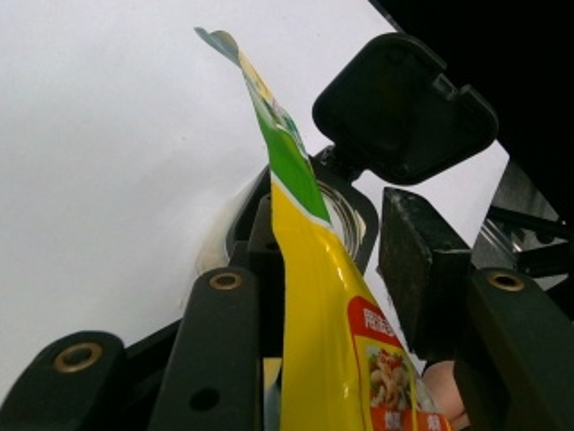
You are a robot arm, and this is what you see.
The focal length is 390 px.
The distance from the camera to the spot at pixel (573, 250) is 14 inches.
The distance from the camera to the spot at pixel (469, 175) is 16 inches.
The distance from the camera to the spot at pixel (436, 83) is 6 inches.
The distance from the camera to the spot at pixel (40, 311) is 8 inches.
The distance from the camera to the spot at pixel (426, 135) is 7 inches.
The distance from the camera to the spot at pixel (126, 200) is 10 inches.
